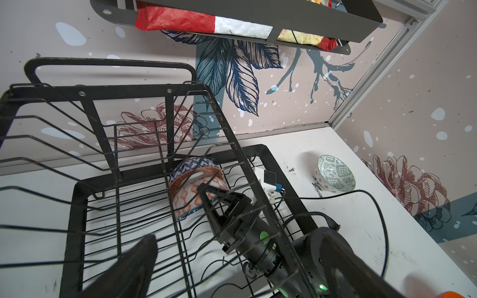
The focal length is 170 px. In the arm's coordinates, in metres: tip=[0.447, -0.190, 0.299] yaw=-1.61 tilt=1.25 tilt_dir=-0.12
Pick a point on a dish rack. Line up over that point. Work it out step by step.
Dish rack: at (138, 191)
Where the gripper would land: (197, 294)
Error right in the picture ≈ -0.149 m
Error up in the picture ≈ 0.154 m
Picture right, in the arm's axes = (cos(yaw), sin(yaw)) = (cos(-1.61), sin(-1.61)) = (-0.039, -0.999)
Picture up, in the arm's axes = (-sin(yaw), cos(yaw)) = (0.999, -0.039)
Move = error right * picture right + error up * picture up = -0.149 * (-0.039, -0.999) + 0.154 * (0.999, -0.039) = (0.160, 0.143) m
Target = tip + move = (0.447, -0.190) + (0.160, 0.143) = (0.607, -0.047) m
Distance to move = sqrt(0.160^2 + 0.143^2) = 0.215 m
Lined up already (within 0.02 m)? 0.215 >= 0.02, so no
